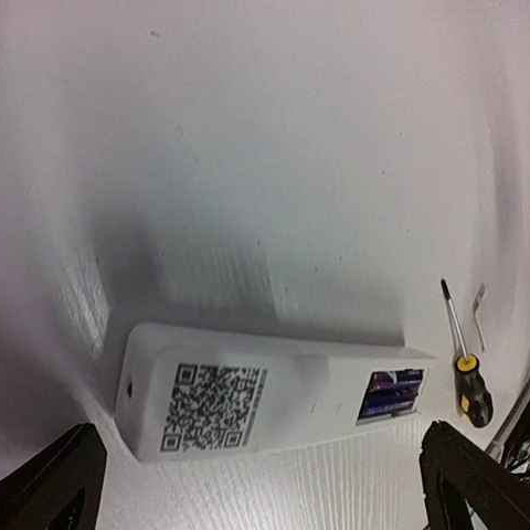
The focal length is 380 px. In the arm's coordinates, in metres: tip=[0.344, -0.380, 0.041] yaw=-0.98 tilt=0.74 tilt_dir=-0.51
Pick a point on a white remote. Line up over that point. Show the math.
White remote: at (250, 404)
Going straight down, the gripper lands at: (238, 436)
Error right in the image ≈ 0.004 m
Error up in the image ≈ 0.009 m
Image right, in the arm's axes = (cos(yaw), sin(yaw)) = (cos(-0.98), sin(-0.98)) = (0.557, -0.830)
Image up, in the arm's axes = (-sin(yaw), cos(yaw)) = (0.830, 0.557)
Move = error right × image right + error up × image up = 0.004 × (0.557, -0.830) + 0.009 × (0.830, 0.557) = (0.010, 0.002) m
New position = tip + move = (0.344, -0.380) + (0.010, 0.002) = (0.354, -0.378) m
Length of the move = √(0.010² + 0.002²) = 0.010 m
Lined up to begin with (within 0.02 m)? 0.010 < 0.02, so yes
